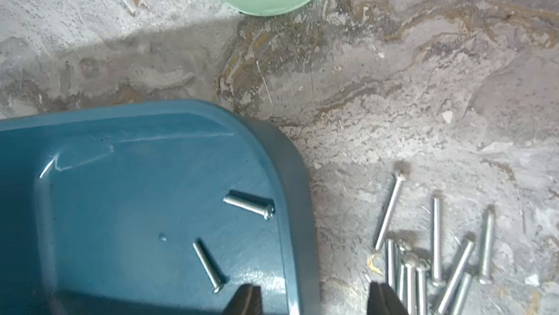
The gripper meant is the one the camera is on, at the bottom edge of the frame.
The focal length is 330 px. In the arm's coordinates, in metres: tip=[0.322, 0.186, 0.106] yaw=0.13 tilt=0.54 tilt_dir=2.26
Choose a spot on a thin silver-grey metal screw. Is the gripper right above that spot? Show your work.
Thin silver-grey metal screw: at (198, 248)
Going straight down, the gripper lands at: (369, 208)
Offset right in the picture ≈ -0.110 m
Offset up in the picture ≈ -0.034 m
Picture right, in the arm's axes = (cos(yaw), sin(yaw)) = (cos(0.13), sin(0.13)) = (0.992, 0.130)
Picture up, in the arm's axes = (-sin(yaw), cos(yaw)) = (-0.130, 0.992)
Move = offset right * picture right + offset up * picture up = -0.110 * (0.992, 0.130) + (-0.034) * (-0.130, 0.992) = (-0.105, -0.048) m
New position = tip + move = (0.322, 0.186) + (-0.105, -0.048) = (0.217, 0.138) m
Distance to move = sqrt((-0.105)^2 + (-0.048)^2) = 0.115 m
Lined up (within 0.02 m)? 0.115 >= 0.02, so no
